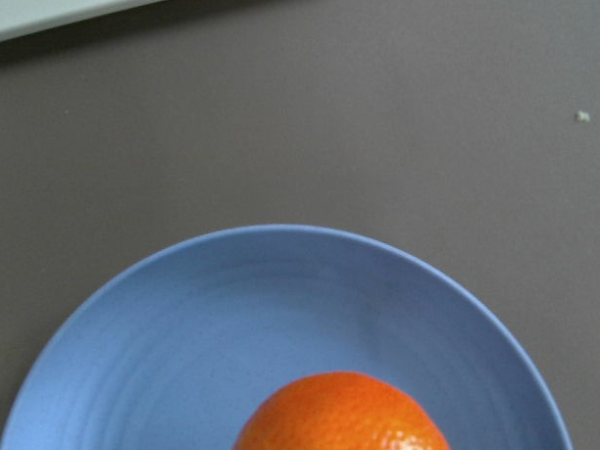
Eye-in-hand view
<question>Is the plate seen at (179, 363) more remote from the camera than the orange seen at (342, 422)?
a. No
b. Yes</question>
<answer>b.</answer>
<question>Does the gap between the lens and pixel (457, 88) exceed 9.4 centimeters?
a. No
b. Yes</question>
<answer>b.</answer>
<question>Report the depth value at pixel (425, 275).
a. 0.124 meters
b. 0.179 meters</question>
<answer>b.</answer>
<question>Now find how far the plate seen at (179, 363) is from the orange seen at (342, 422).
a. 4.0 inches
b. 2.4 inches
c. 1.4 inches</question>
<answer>a.</answer>
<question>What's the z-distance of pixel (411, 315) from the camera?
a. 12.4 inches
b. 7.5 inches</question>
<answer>b.</answer>
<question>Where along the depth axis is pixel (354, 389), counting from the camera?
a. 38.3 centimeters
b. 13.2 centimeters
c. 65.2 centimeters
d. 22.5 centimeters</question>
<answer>b.</answer>
